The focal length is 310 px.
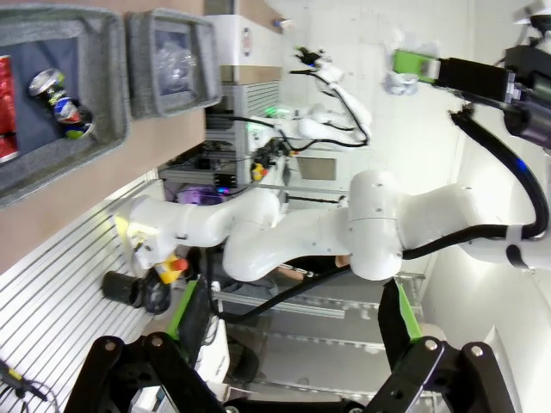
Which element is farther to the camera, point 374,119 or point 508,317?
point 374,119

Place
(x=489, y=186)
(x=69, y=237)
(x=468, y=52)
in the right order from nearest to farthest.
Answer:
(x=69, y=237)
(x=489, y=186)
(x=468, y=52)

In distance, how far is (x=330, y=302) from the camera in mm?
3529

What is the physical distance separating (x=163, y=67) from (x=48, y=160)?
36.6cm

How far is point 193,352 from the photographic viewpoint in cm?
11.1

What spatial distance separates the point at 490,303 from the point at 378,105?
7.097 ft

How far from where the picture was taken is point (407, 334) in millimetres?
99

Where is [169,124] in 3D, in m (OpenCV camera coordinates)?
(-0.266, -0.210, 0.707)

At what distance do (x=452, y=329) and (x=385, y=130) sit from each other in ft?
6.979

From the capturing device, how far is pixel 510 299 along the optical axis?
1.679 m

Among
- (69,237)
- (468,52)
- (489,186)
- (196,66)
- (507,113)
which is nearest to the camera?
(507,113)

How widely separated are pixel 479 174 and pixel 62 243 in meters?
3.000

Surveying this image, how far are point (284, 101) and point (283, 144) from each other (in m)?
0.824

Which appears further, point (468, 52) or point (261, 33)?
point (468, 52)

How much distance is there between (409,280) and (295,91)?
8.862 feet

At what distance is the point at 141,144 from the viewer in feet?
2.001

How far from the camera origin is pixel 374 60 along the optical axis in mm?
2812

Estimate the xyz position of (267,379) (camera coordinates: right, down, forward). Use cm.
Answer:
(-11.2, 162.5, 272.1)

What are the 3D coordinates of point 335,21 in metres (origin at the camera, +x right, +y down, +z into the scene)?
(0.574, -1.933, 2.748)

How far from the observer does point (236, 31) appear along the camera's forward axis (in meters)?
1.408

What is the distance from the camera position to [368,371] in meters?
2.711

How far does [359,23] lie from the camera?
8.850 feet

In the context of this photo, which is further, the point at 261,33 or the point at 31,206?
the point at 261,33
